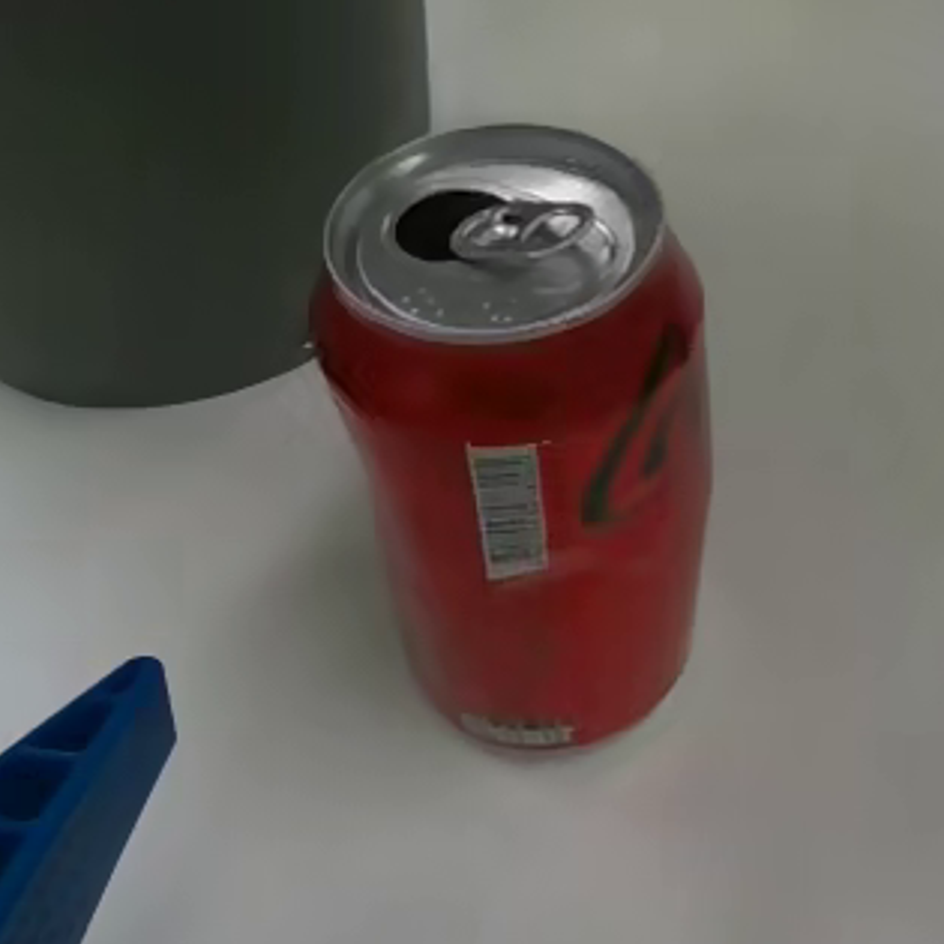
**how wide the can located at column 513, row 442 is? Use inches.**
2.4 inches or so.

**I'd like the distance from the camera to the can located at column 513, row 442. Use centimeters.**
I'd estimate 17.7 centimeters.

